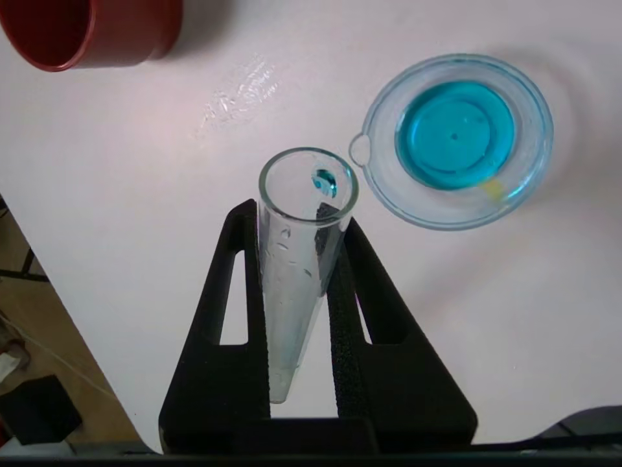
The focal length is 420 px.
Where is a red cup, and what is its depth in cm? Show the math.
Position in the image: (67, 34)
Opposite edges: (7, 35), (177, 35)
Size in the image = 177 - 7 = 170 px
Actual size ≈ 10.6 cm
Depth = focal length · actual size / size in the image = 420 · 10.6 / 170 = 26.2 cm
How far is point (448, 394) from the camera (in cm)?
7.1
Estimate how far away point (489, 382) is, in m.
0.285
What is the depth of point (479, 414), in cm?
29.5
